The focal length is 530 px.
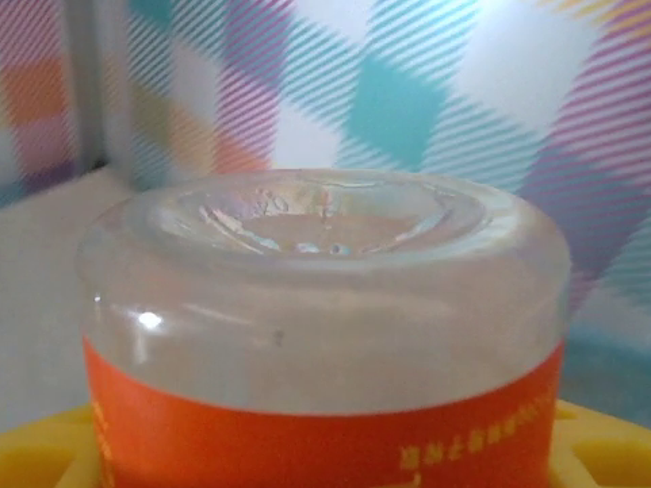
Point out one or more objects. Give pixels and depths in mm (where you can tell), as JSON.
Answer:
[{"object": "clear bottle", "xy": [321, 284]}, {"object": "orange label", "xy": [294, 453], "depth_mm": 48}]

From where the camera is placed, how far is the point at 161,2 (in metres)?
0.600

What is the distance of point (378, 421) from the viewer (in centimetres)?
4.7

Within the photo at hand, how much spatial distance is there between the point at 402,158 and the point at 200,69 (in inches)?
10.92

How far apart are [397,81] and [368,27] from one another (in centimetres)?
5.3

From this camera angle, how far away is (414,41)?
0.432 m

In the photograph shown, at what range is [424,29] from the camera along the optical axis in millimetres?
422

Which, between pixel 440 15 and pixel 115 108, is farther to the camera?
pixel 115 108

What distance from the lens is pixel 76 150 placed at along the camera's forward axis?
2.713 ft

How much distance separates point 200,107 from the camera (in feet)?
2.109

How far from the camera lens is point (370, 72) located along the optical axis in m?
0.472

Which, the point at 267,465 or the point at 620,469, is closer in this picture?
the point at 267,465

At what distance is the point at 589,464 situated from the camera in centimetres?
7.2

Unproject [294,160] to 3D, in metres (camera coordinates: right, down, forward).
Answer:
(-0.035, -0.093, 0.584)

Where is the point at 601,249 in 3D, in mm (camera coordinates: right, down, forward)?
(215, 4, 416)

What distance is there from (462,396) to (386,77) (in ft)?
1.474

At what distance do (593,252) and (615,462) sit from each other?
0.389 metres

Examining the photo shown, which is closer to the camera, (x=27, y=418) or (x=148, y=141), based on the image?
(x=27, y=418)
